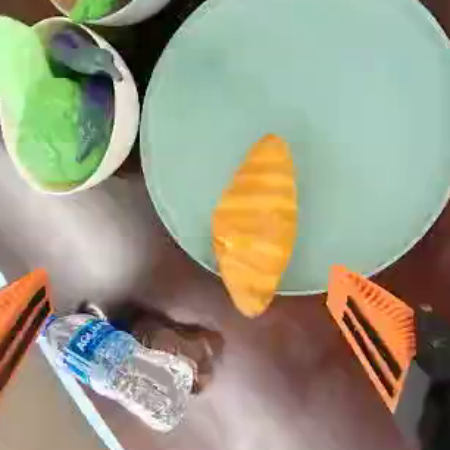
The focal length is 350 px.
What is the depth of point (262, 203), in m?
0.260
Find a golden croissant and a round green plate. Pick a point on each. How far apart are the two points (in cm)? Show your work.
Golden croissant: at (255, 212), depth: about 26.0 cm
Round green plate: at (319, 56), depth: about 26.5 cm
Difference across the image: about 12.8 cm
Depth difference = 26.5 - 26.0 = 0.5 cm
Straight-line distance = sqrt(difference across the image^2 + depth difference^2) = sqrt(12.8^2 + 0.5^2) = 12.8 cm
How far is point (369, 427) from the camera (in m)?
0.279
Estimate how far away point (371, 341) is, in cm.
13.9
